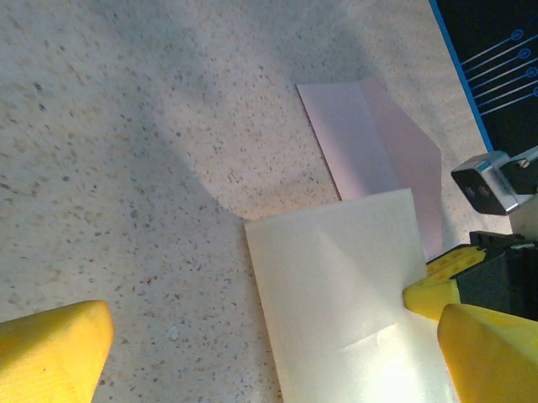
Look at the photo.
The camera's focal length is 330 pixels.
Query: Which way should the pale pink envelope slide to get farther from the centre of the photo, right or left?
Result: Right
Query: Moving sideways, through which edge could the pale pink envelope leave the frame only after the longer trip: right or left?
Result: Left
